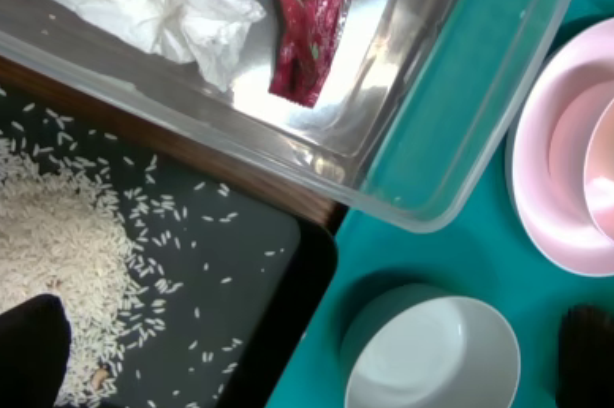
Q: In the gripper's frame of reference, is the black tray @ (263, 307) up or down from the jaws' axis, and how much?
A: down by 164 mm
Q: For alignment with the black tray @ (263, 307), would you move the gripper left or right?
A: left
